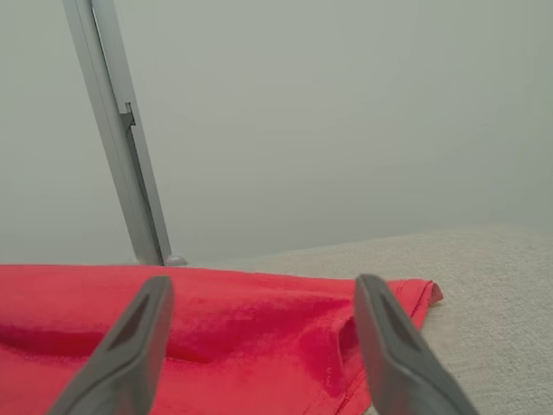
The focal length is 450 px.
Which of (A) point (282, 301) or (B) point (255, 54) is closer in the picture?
(A) point (282, 301)

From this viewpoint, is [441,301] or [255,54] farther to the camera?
[255,54]

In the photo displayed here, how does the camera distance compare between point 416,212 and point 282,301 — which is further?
point 416,212

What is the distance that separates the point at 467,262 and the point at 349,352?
0.18 m

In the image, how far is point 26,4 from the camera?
2.091 feet

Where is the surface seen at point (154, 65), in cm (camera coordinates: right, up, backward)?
(-18.2, 20.9, -67.2)

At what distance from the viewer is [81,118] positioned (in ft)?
2.27

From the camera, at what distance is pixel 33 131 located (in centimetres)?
68.9

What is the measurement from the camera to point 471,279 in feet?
1.20

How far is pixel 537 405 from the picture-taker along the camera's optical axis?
23.6 centimetres

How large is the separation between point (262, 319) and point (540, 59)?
0.62 meters

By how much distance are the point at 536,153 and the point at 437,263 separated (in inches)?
17.34

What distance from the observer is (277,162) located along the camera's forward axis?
0.72 metres

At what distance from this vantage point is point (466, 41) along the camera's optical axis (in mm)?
672

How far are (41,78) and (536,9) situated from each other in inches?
28.44

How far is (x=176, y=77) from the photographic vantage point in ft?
2.22

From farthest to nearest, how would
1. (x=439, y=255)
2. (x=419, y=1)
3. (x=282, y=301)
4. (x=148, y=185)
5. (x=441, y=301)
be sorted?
(x=148, y=185) → (x=419, y=1) → (x=439, y=255) → (x=441, y=301) → (x=282, y=301)

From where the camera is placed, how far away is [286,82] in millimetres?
686

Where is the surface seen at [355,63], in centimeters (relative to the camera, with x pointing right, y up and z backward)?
(11.4, 20.9, -68.1)

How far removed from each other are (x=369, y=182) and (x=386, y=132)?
8.2 cm

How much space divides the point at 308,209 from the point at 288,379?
1.645 feet

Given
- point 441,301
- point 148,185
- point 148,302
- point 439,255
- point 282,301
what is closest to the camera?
point 148,302

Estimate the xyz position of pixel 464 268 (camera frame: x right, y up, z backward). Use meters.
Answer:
(0.161, -0.053, -0.387)
